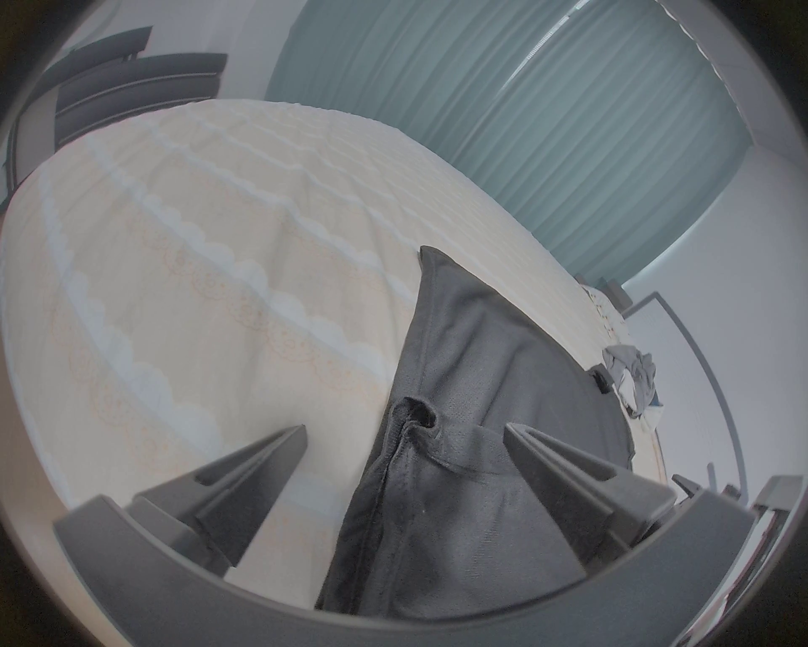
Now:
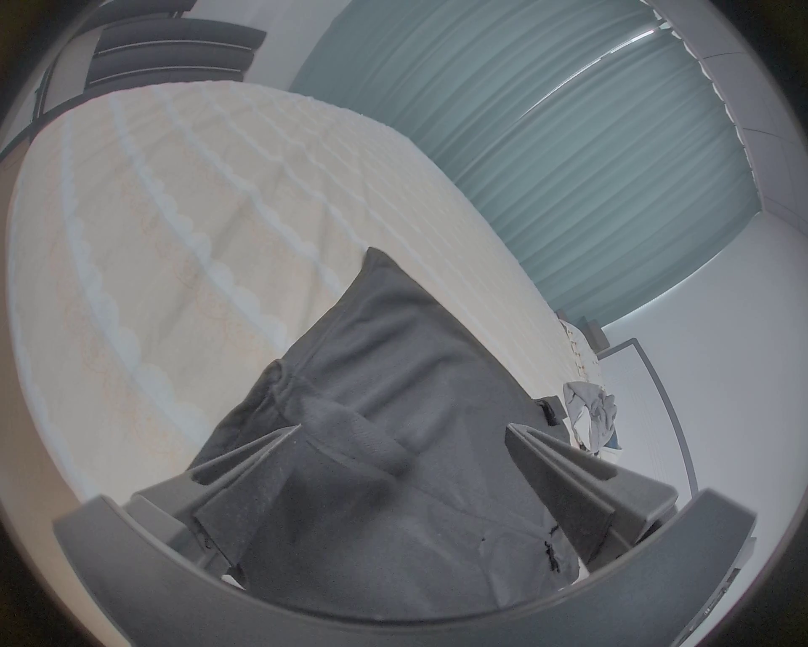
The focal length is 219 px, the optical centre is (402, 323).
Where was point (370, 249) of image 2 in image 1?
[423, 248]
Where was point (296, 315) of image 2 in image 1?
[384, 335]
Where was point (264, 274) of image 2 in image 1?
[336, 296]
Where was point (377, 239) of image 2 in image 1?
[421, 236]
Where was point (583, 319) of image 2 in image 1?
[602, 280]
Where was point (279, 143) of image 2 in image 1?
[290, 151]
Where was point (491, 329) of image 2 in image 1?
[537, 308]
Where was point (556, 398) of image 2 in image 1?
[602, 366]
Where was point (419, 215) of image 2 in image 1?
[443, 204]
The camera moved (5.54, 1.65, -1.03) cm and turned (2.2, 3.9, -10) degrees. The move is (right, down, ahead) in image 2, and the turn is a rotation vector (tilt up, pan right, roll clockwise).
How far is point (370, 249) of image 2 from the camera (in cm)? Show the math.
In image 1: (423, 248)
Lens distortion: small
Without the rotation = (423, 248) rotated by (-2.2, -3.9, 10) degrees = (420, 261)
Shift in x = 420 - 370 = 50 px
Pixels from centre = 420 - 402 = 18 px
Depth = (focal length × move right - pixels from centre × move ahead) / shift = (219 × 5.54 - 18 × (-1.03)) / 50 = (1213.26 - (-18.54)) / 50 = 1231.8 / 50 = 24.6 cm
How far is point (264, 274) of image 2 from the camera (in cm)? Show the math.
In image 1: (336, 296)
Lens distortion: too large to triangulate
Depth by eye ≈ 14.8 cm
